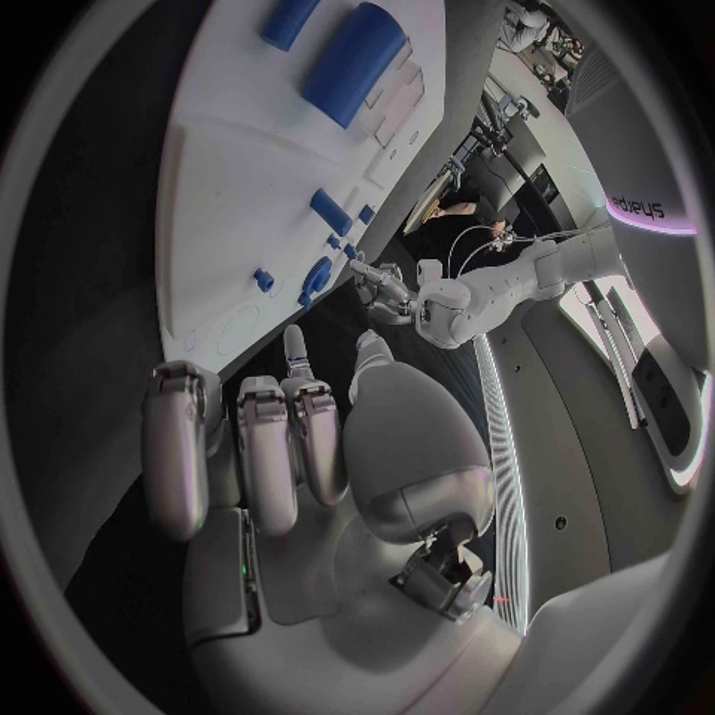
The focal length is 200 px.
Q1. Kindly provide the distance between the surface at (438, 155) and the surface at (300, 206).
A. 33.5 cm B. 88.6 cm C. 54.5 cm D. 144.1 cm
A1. C.

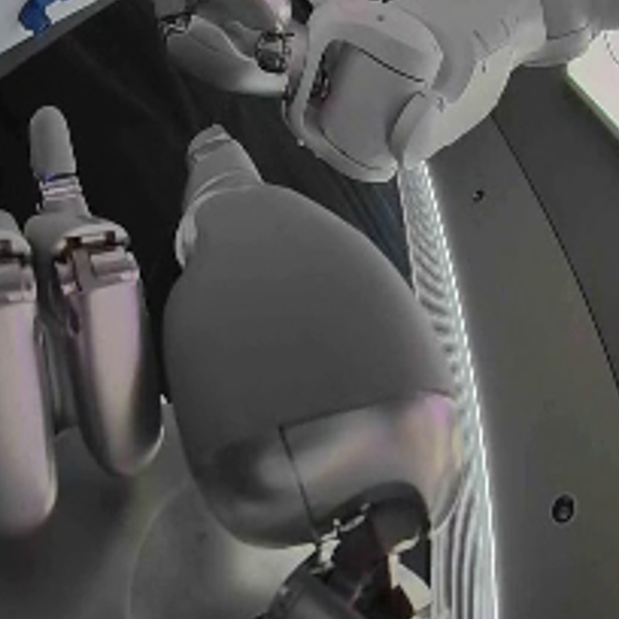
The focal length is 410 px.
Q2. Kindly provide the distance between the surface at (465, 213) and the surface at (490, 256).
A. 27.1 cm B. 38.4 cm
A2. A.

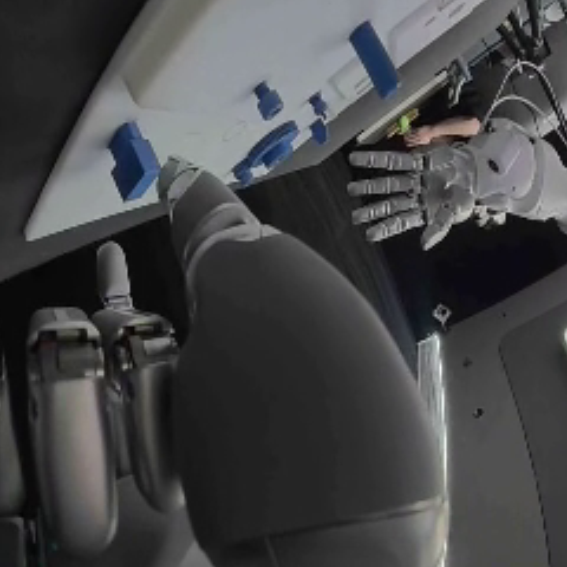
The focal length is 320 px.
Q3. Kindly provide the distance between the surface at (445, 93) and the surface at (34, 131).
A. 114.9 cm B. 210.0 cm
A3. B.

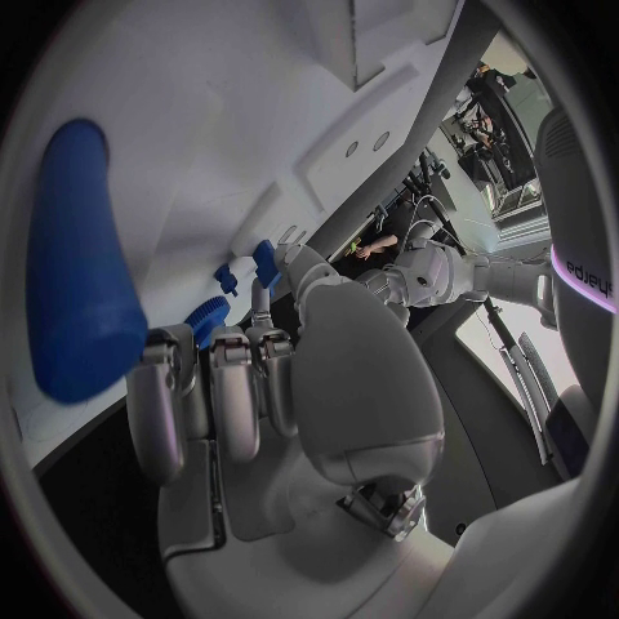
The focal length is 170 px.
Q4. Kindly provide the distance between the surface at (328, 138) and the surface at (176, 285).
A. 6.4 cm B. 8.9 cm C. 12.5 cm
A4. C.

